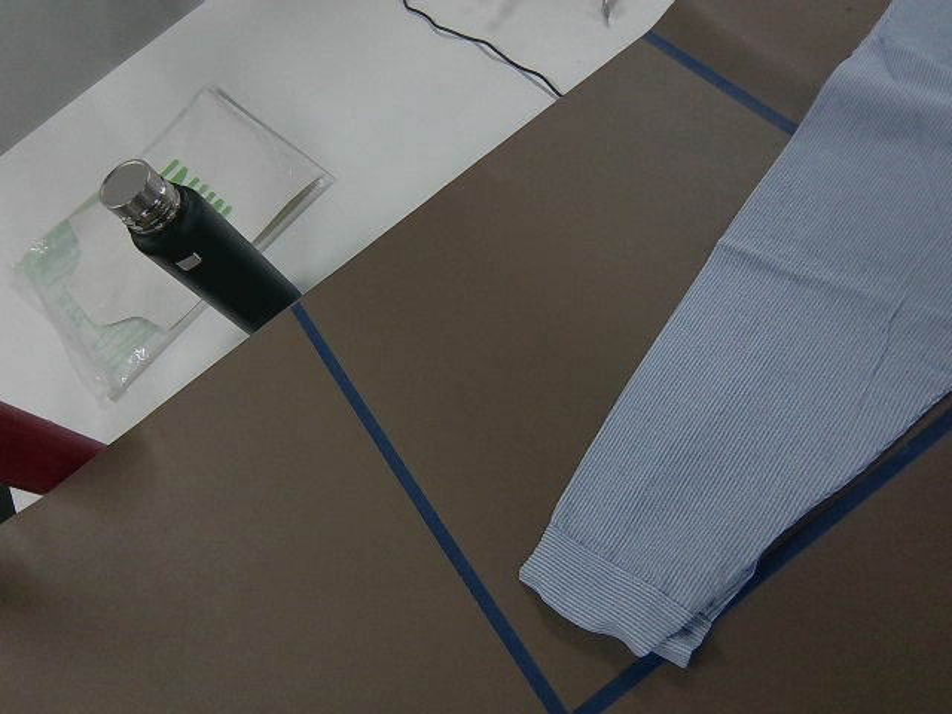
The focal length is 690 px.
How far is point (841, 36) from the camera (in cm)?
56.3
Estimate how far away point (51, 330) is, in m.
0.839
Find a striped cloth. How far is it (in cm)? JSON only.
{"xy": [801, 353], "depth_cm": 46.7}
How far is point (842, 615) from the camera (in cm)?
39.8
